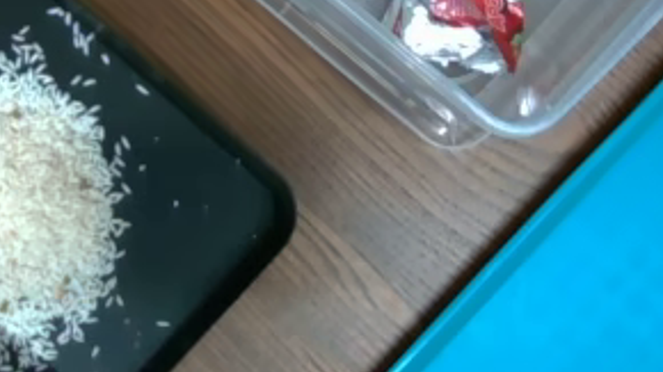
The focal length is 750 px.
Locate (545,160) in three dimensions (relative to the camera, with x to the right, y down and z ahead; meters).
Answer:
(0.106, -0.012, 0.392)

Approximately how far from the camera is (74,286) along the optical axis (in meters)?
0.373

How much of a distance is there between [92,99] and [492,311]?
23.2cm

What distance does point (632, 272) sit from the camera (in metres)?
0.395

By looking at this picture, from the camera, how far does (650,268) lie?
0.396 metres

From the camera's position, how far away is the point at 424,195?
0.388 metres

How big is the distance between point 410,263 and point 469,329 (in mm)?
46

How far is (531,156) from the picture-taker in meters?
0.391

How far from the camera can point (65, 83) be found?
1.215ft

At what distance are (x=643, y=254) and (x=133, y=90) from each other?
0.272 meters

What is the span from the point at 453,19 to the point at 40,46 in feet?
0.668

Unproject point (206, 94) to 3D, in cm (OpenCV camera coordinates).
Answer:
(-6.4, -4.6, 37.8)

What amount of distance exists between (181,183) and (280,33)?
91 millimetres

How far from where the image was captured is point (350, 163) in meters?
0.385

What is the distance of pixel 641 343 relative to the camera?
0.396 meters

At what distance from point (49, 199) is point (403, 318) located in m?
0.193

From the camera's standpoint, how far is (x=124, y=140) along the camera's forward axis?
0.373 m

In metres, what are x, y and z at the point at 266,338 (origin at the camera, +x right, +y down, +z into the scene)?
(-0.035, 0.080, 0.382)
